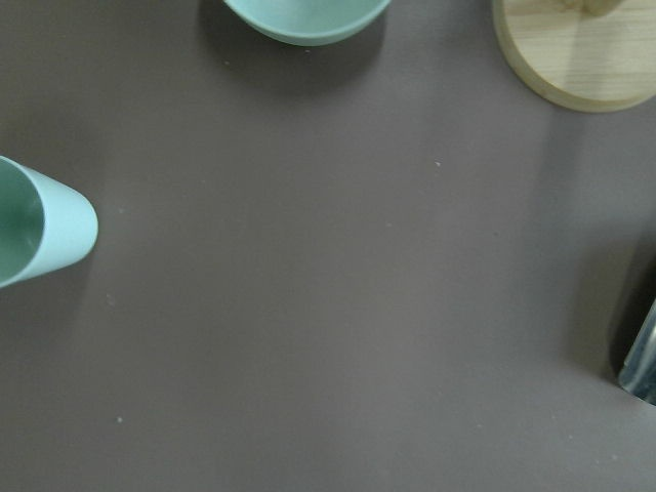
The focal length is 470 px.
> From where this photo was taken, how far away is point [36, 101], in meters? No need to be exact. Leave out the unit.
0.34
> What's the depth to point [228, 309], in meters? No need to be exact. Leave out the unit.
0.34
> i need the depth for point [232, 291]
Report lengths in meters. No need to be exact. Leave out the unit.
0.34
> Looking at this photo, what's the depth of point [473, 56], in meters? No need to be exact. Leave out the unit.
0.34
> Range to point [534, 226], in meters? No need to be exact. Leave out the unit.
0.34
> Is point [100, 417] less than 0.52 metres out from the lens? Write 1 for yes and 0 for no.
1
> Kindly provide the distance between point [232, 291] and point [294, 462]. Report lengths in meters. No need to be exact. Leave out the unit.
0.13
